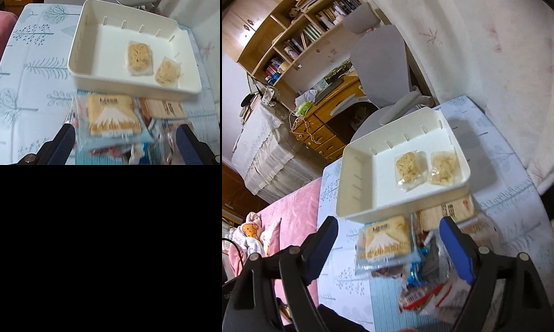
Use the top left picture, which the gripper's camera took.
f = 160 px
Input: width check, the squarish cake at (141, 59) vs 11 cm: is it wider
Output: No.
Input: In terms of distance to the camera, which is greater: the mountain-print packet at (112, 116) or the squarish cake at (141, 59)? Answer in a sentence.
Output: Depth comparison of the mountain-print packet at (112, 116) and the squarish cake at (141, 59): the farther is the squarish cake.
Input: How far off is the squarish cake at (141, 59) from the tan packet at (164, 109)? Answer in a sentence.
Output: The direct distance between the tan packet at (164, 109) and the squarish cake at (141, 59) works out to 14.5 cm.
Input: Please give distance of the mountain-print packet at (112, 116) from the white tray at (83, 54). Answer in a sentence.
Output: Measured in 3D, the distance from the mountain-print packet at (112, 116) to the white tray at (83, 54) is 18.9 cm.
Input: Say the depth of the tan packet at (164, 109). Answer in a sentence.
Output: Measured from the camera, the tan packet at (164, 109) is 38.5 cm away.
